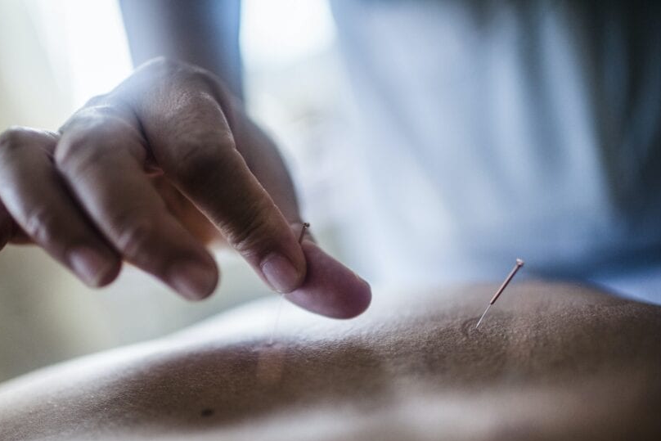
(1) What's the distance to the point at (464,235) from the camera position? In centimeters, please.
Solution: About 27.1 cm from the camera.
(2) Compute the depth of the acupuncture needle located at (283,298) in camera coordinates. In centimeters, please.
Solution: Estimated at 19.6 cm.
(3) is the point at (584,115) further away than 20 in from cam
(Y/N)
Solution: N.
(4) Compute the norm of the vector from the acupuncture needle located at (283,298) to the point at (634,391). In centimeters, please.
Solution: The distance is about 10.4 cm.
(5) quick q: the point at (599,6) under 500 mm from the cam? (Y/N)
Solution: Y.
